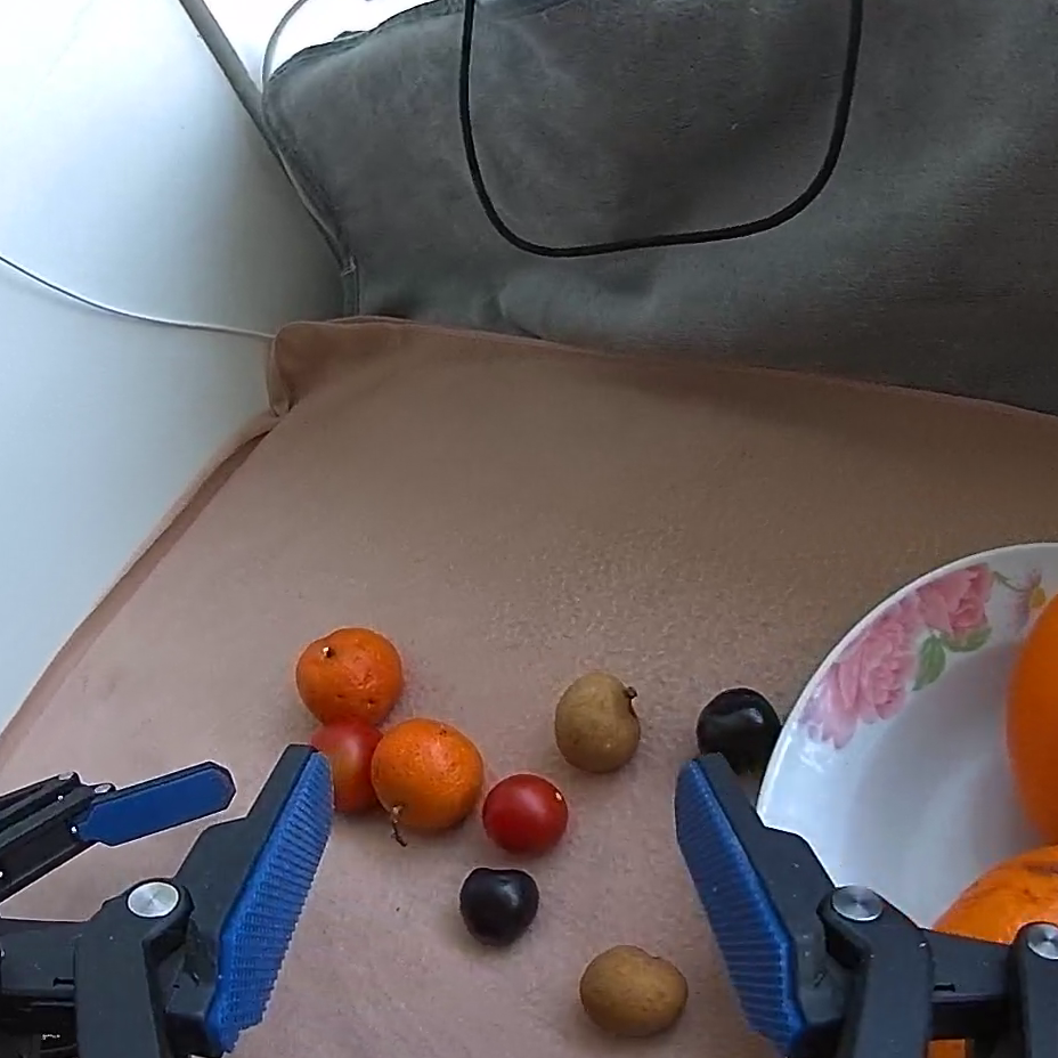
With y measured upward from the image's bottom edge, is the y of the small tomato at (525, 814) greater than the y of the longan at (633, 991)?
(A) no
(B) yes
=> B
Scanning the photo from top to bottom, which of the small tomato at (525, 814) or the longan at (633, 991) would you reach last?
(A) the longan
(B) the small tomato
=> A
